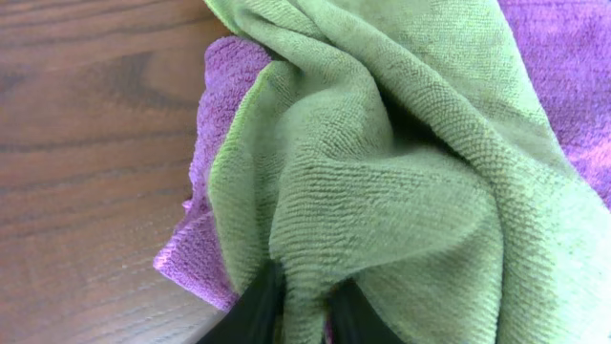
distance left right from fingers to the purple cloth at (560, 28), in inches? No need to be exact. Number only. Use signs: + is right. 6
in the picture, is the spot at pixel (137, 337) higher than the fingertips No
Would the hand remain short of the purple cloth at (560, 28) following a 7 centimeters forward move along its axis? Yes
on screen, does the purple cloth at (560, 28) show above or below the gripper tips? Above
